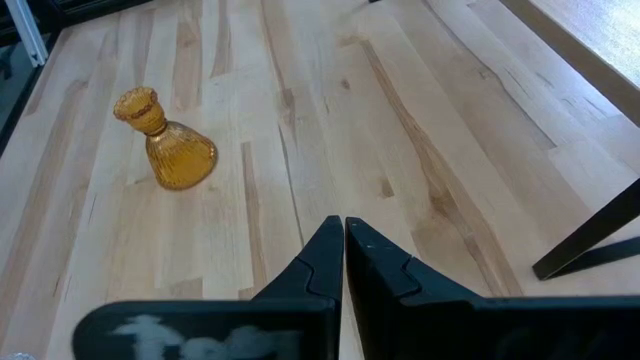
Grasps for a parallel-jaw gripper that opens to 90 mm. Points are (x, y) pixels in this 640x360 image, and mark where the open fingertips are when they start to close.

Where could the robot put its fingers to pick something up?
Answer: [[129, 149], [185, 109]]

